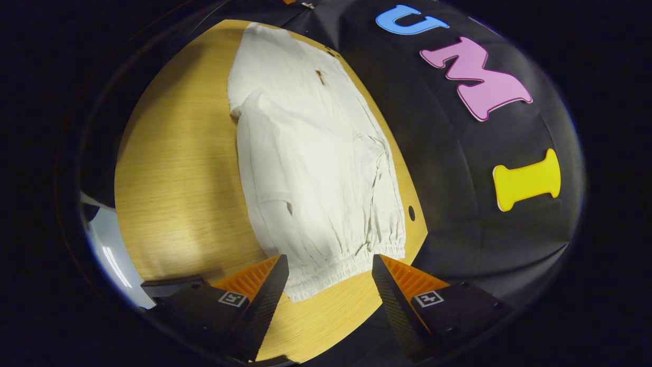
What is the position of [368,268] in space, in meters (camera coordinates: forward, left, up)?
(0.237, -0.068, -0.157)

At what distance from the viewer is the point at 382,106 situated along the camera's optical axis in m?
0.617

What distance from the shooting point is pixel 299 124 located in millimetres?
253

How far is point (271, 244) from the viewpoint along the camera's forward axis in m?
0.158

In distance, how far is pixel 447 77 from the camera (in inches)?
13.45

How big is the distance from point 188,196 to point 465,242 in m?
0.717

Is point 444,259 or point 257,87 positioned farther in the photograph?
point 444,259

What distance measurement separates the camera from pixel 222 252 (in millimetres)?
127

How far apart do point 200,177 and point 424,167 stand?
0.626m

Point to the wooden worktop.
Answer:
(176,164)

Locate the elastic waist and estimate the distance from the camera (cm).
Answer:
[341, 268], 20.3 cm

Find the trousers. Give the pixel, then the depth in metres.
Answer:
(314,164), 0.247 metres

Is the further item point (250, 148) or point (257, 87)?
point (257, 87)

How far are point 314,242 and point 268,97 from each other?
25.3cm

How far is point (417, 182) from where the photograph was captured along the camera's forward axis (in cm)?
57.6

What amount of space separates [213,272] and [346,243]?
0.590ft

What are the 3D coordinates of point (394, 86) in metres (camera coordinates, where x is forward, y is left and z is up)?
(0.530, -0.266, 0.440)

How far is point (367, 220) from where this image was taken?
0.280m

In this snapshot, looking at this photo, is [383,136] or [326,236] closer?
[326,236]

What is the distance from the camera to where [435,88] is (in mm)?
395
